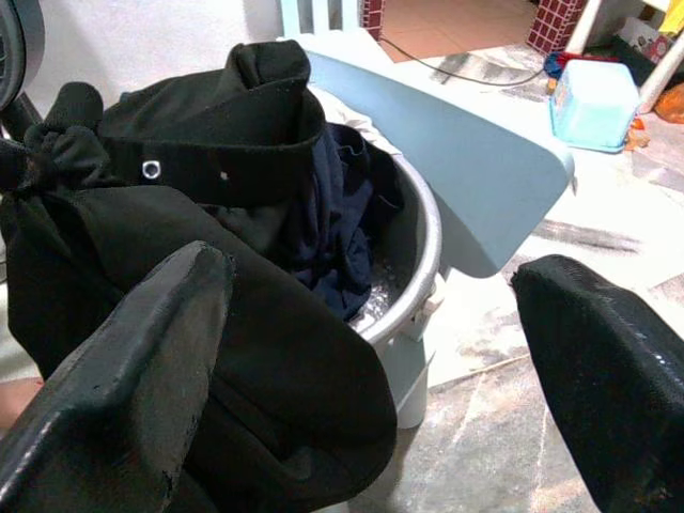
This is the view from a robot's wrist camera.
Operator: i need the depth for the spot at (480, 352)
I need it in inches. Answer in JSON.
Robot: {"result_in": 35.5}
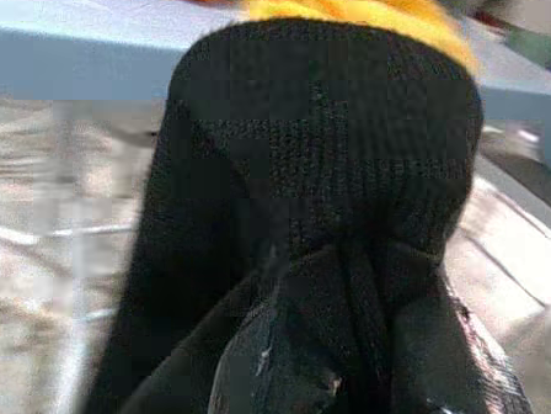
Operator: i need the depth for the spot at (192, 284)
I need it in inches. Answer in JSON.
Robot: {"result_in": 4.5}
